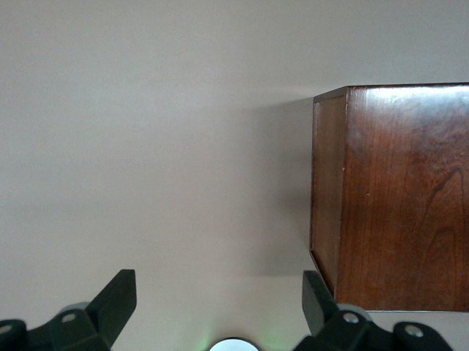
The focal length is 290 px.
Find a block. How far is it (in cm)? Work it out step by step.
Pixel: (390, 233)
Endpoints: (389, 85), (389, 309)
Apparent span = 309 - 85 = 224 px
Real span: about 33.9 cm
Depth = focal length * real span / apparent span = 290 * 33.9 / 224 = 43.9 cm
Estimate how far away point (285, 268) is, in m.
0.669
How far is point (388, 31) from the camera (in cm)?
55.2
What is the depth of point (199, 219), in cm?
65.4
